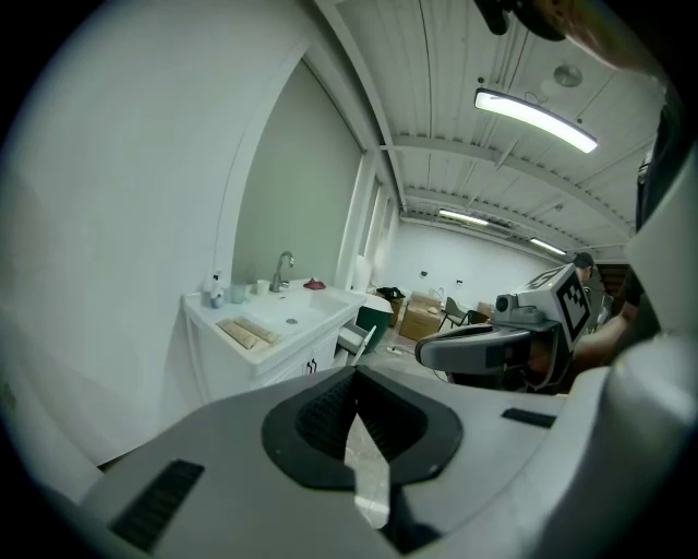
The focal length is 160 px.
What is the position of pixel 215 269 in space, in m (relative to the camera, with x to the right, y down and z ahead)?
(-0.636, -0.062, 0.629)

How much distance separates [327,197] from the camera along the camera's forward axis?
1596 millimetres

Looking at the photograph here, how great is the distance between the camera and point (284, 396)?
0.207 feet

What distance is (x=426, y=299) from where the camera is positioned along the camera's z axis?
2.86m

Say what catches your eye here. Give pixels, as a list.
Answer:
- counter [273, 325]

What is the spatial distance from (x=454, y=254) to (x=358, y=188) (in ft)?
12.02

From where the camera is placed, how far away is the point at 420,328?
246.2 centimetres

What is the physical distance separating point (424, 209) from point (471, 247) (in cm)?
177.8

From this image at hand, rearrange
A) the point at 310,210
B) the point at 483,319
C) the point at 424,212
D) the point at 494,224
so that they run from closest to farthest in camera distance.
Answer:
1. the point at 310,210
2. the point at 483,319
3. the point at 494,224
4. the point at 424,212

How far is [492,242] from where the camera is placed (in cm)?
396.3

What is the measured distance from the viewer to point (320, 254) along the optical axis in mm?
1767

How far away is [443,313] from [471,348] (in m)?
3.79

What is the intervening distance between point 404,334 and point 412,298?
74.8 cm

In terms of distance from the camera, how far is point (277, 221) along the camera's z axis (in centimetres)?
109.9

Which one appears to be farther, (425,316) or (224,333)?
(425,316)

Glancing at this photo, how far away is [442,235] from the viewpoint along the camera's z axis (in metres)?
4.37

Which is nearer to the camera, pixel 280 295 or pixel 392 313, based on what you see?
pixel 280 295

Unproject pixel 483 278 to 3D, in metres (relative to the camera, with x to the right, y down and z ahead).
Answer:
(3.838, -0.109, 4.110)
